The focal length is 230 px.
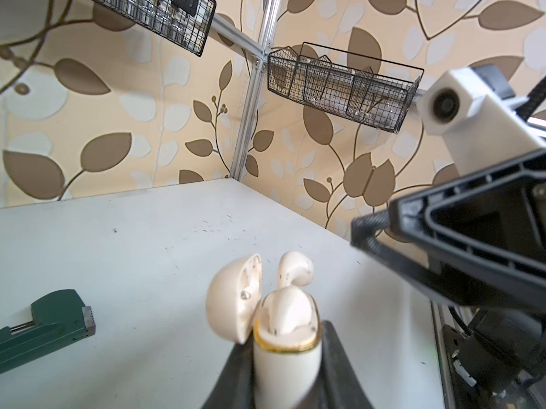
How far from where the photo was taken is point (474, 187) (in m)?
0.113

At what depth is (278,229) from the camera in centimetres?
60.4

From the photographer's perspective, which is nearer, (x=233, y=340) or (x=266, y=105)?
(x=233, y=340)

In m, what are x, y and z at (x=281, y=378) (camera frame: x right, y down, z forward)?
(0.003, 0.046, 0.064)

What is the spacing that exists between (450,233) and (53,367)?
1.127 ft

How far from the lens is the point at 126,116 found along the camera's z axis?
0.523 metres

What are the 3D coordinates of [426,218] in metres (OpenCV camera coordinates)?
(0.073, 0.007, 0.104)

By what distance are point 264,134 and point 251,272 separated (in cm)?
78.5

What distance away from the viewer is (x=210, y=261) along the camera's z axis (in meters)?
0.422

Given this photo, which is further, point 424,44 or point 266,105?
point 266,105

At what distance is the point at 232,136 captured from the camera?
0.820 meters

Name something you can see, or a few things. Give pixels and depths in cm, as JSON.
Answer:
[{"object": "cream charging case", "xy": [284, 371], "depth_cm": 6.5}]

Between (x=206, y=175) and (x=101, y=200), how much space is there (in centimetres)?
32.8

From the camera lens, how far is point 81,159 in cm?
48.8

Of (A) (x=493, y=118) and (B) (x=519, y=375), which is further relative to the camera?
(B) (x=519, y=375)

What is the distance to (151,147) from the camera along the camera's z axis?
0.596 m

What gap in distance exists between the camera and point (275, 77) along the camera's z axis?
0.740 m

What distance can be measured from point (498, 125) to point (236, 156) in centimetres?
78.8
